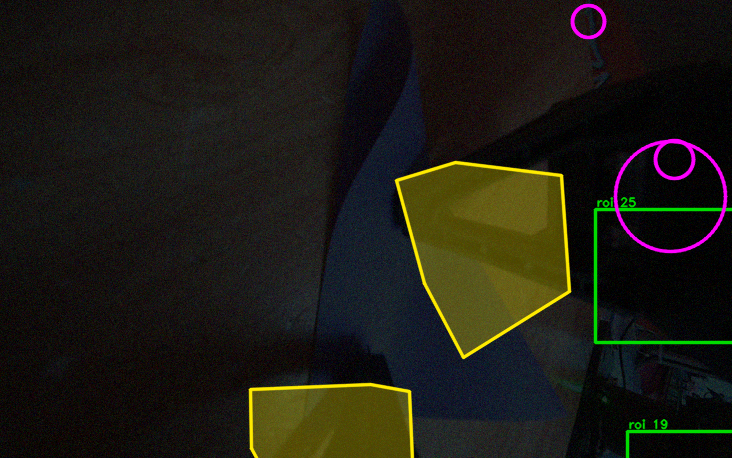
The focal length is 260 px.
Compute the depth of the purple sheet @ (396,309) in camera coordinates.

10.6 cm

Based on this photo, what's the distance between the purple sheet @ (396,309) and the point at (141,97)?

10.0 cm

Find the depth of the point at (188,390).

6.3 cm

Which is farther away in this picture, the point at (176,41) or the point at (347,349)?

the point at (347,349)

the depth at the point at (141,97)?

5.9 cm

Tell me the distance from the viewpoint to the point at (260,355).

7.4 cm

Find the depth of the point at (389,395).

7.3 cm

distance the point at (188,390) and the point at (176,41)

8.1 cm

